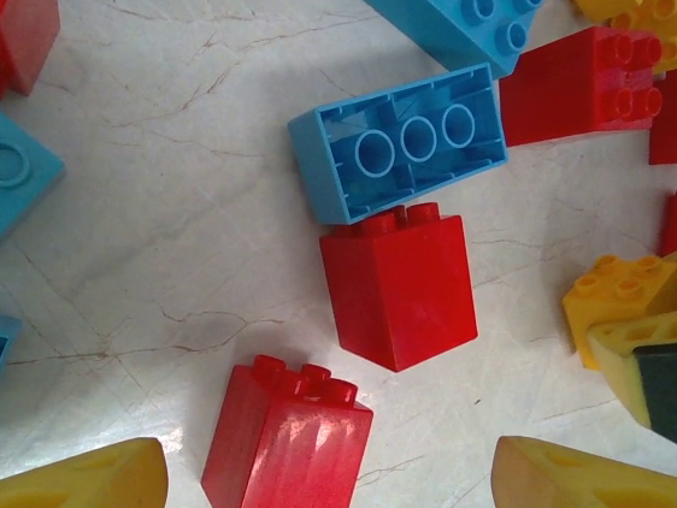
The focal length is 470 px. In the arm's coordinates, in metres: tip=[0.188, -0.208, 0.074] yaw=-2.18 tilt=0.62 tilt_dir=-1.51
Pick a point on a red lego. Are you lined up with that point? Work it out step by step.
Red lego: at (289, 458)
Spot straight below the gripper: (274, 420)
Error right in the picture: about 0.004 m
Error up in the picture: about -0.011 m
Picture right, in the arm's axes = (cos(yaw), sin(yaw)) = (cos(-2.18), sin(-2.18)) = (-0.572, -0.820)
Picture up, in the arm's axes = (-sin(yaw), cos(yaw)) = (0.820, -0.572)
Move = error right * picture right + error up * picture up = 0.004 * (-0.572, -0.820) + (-0.011) * (0.820, -0.572) = (-0.011, 0.003) m
New position = tip + move = (0.188, -0.208) + (-0.011, 0.003) = (0.177, -0.205) m
Length of the move = sqrt((-0.011)^2 + 0.003^2) = 0.011 m
Lined up (within 0.02 m)? 0.011 < 0.02, so yes
